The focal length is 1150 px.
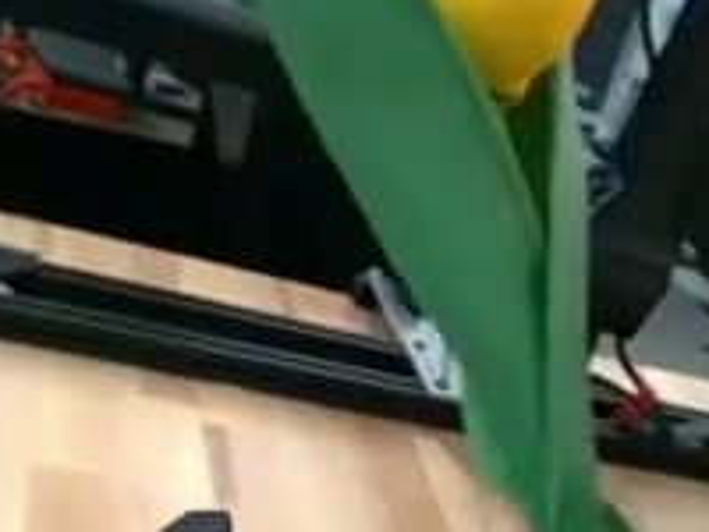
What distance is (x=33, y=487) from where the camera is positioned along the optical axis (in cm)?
51.5

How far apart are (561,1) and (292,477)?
50.8 centimetres

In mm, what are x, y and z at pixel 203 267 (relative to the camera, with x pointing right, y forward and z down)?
(-105, 816, 2)

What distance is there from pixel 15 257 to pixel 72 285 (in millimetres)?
36

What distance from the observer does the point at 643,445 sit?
75.0 cm

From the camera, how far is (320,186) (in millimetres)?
1012

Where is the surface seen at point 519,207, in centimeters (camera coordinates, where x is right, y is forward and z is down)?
(1.6, 10.8, -0.5)

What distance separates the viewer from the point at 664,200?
659 mm

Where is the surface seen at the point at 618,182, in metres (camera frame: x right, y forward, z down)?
(0.153, 0.664, -0.047)

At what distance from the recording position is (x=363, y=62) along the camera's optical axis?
0.105m

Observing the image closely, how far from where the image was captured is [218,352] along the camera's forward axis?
66.7 centimetres

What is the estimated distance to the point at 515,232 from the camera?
0.355 ft

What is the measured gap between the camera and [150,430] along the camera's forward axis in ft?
1.948

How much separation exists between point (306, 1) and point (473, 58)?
1.7cm

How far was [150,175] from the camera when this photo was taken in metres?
1.238

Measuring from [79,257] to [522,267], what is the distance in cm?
67.7
